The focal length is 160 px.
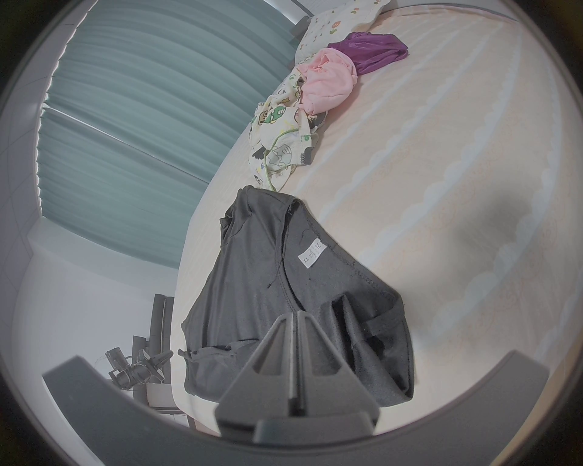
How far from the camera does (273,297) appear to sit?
0.644ft

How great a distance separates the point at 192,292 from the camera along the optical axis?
51.6cm

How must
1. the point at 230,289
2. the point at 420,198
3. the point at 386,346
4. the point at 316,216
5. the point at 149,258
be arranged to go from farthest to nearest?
1. the point at 149,258
2. the point at 230,289
3. the point at 316,216
4. the point at 420,198
5. the point at 386,346

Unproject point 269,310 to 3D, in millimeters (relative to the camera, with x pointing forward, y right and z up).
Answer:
(193, -29, -102)

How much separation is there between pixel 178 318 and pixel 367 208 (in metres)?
0.897

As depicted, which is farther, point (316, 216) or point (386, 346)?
point (316, 216)

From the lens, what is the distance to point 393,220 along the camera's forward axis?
4.92 inches

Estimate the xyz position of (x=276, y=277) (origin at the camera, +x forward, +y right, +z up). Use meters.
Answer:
(0.206, -0.019, -0.059)

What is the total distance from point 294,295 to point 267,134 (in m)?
0.257

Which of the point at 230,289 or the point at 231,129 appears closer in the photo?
the point at 230,289

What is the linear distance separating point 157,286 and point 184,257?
5.117 ft

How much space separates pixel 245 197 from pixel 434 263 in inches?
12.87

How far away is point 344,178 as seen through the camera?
0.599 feet

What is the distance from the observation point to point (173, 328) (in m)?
0.656

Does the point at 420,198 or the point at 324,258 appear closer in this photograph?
the point at 420,198

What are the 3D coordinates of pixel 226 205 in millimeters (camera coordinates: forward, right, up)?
(508, -220, 91)

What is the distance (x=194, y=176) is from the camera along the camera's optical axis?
138.2cm

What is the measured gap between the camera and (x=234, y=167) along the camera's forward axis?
0.645 meters

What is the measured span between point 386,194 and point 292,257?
0.426 ft

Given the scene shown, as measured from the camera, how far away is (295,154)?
0.241 metres

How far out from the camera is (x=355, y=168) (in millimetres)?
174

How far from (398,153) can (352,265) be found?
0.421 feet

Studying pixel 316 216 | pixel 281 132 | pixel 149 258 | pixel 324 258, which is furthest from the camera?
pixel 149 258
